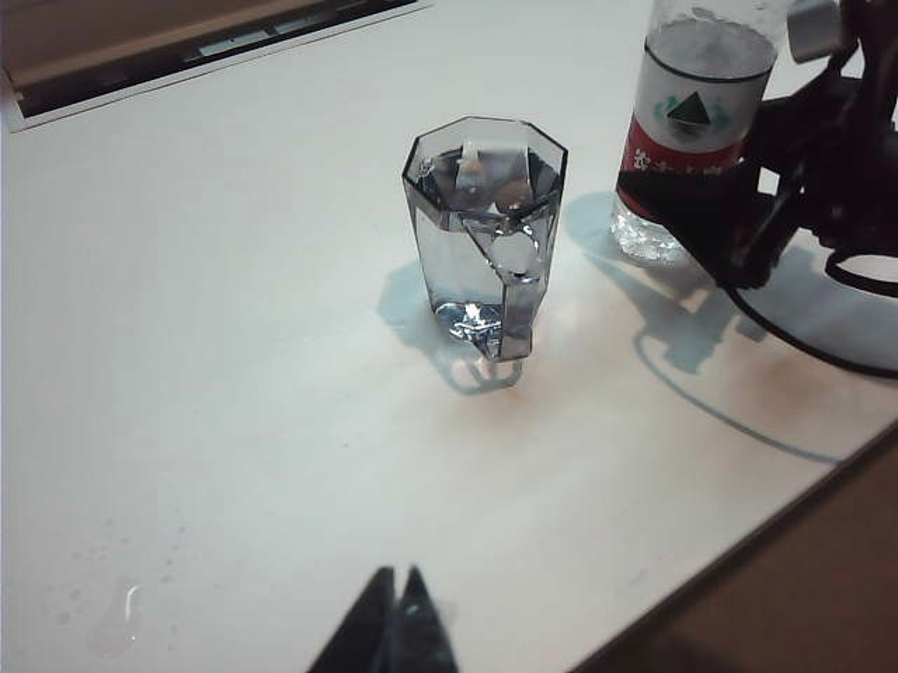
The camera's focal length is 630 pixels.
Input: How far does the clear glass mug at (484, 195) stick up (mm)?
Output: 107 millimetres.
